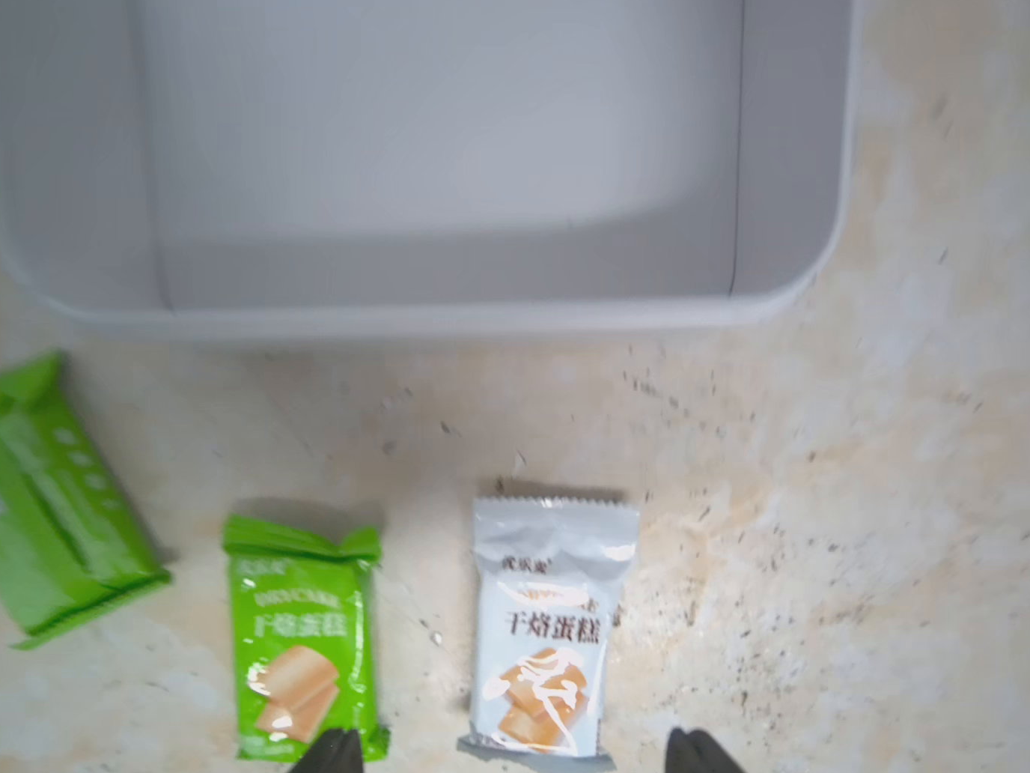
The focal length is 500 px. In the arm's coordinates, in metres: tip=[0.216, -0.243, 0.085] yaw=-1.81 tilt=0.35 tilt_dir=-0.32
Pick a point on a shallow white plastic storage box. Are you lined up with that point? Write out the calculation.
Shallow white plastic storage box: pixel (298, 162)
Going straight down, the gripper lands at: (485, 583)
Offset right in the picture ≈ -0.056 m
Offset up in the picture ≈ 0.125 m
Picture right, in the arm's axes = (cos(yaw), sin(yaw)) = (cos(-1.81), sin(-1.81)) = (-0.237, -0.972)
Picture up, in the arm's axes = (-sin(yaw), cos(yaw)) = (0.972, -0.237)
Move = offset right × picture right + offset up × picture up = -0.056 × (-0.237, -0.972) + 0.125 × (0.972, -0.237) = (0.135, 0.025) m
Target = tip + move = (0.216, -0.243) + (0.135, 0.025) = (0.351, -0.218) m
Length of the move = √(0.135² + 0.025²) = 0.137 m
Lined up (within 0.02 m)? 0.137 ≥ 0.02, so no
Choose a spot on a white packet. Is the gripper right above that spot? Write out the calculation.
White packet: pixel (552, 546)
Going straight down, the gripper lands at: (485, 583)
Offset right in the picture ≈ 0.022 m
Offset up in the picture ≈ 0.012 m
Picture right, in the arm's axes = (cos(yaw), sin(yaw)) = (cos(-1.81), sin(-1.81)) = (-0.237, -0.972)
Picture up, in the arm's axes = (-sin(yaw), cos(yaw)) = (0.972, -0.237)
Move = offset right × picture right + offset up × picture up = 0.022 × (-0.237, -0.972) + 0.012 × (0.972, -0.237) = (0.006, -0.024) m
Target = tip + move = (0.216, -0.243) + (0.006, -0.024) = (0.222, -0.267) m
Length of the move = √(0.006² + (-0.024)²) = 0.025 m
Lined up (within 0.02 m)? 0.025 ≥ 0.02, so no
